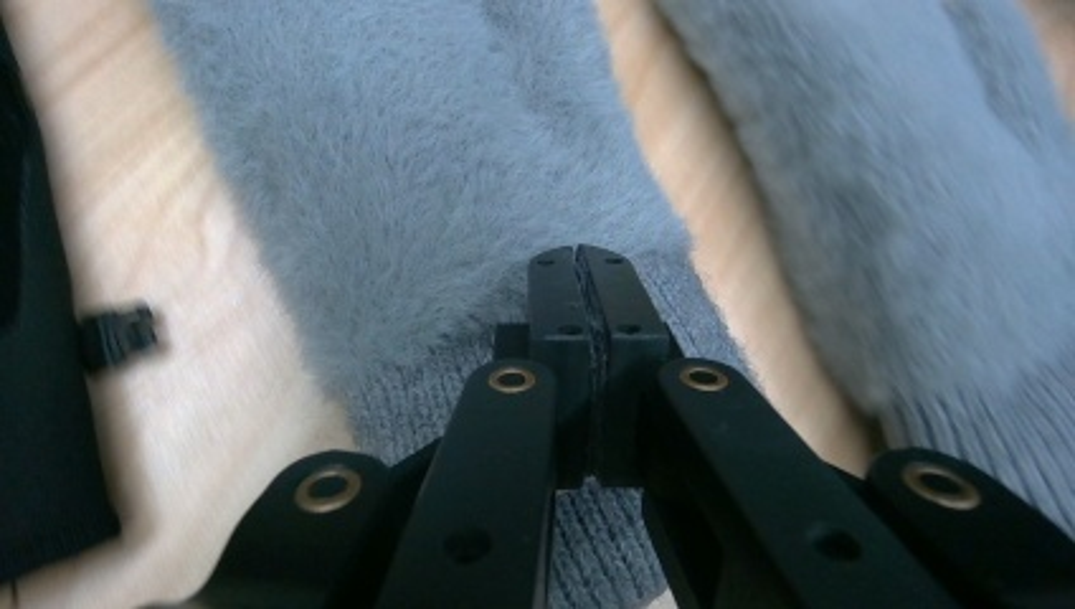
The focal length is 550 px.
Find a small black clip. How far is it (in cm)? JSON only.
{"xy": [117, 333], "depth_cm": 11.6}
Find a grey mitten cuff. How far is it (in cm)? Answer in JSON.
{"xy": [886, 95], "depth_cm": 13.0}
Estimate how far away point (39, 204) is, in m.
0.12
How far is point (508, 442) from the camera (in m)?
0.06
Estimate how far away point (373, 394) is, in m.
0.11
